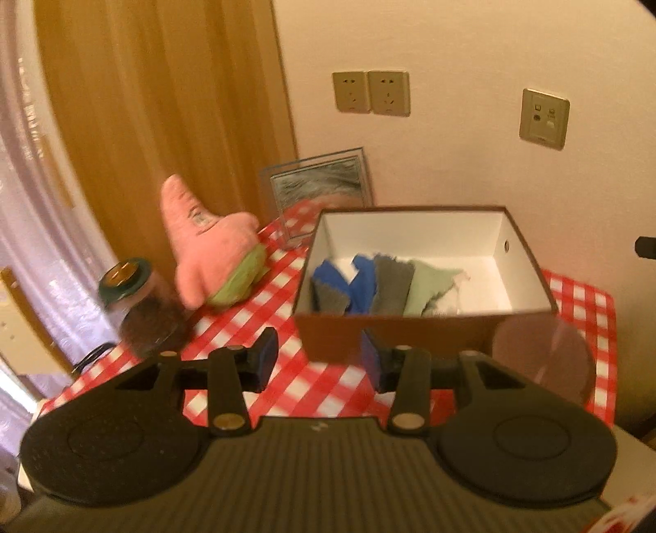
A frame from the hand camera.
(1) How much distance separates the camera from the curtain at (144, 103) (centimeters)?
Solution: 40
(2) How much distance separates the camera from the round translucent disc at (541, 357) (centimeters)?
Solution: 18
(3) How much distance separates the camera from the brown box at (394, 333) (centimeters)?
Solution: 35
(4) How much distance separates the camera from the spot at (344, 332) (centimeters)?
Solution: 36
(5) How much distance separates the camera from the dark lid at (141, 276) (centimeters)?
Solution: 40
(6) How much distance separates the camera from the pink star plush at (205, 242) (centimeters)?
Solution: 47
